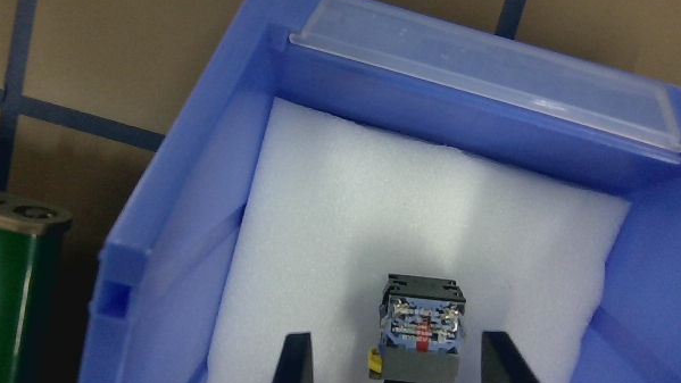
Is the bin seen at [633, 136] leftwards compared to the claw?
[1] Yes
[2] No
2

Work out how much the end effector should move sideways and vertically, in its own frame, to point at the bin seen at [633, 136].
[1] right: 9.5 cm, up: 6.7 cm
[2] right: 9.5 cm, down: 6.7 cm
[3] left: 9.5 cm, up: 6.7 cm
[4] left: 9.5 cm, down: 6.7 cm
1

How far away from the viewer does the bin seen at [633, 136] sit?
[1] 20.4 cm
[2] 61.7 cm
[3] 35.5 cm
1

